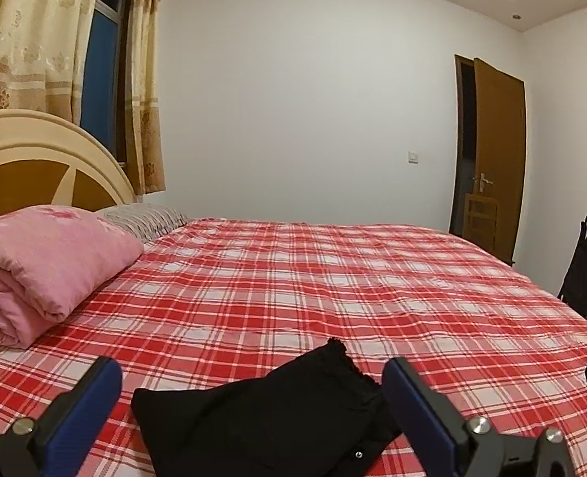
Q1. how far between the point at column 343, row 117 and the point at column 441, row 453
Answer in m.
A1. 2.483 metres

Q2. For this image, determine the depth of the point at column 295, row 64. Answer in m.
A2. 2.189 metres

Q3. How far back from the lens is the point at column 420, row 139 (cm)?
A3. 238.3 centimetres

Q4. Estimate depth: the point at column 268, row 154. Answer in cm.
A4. 232.2 centimetres

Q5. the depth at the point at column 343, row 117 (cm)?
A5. 230.8 centimetres

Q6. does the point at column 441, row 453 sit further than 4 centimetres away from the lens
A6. yes

